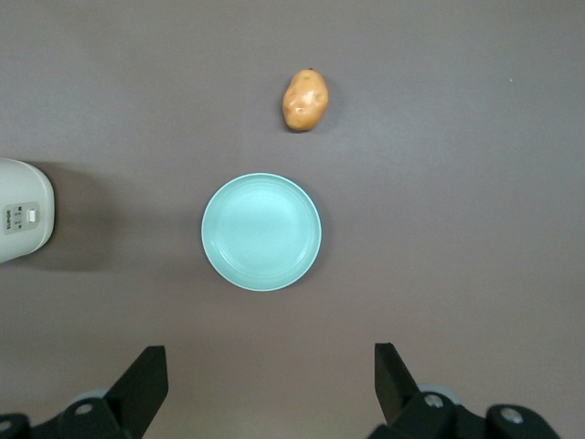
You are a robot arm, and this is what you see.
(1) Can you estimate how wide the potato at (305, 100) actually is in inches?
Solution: 2.6
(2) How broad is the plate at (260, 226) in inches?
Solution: 7.8
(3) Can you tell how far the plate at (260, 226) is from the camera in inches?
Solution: 23.5
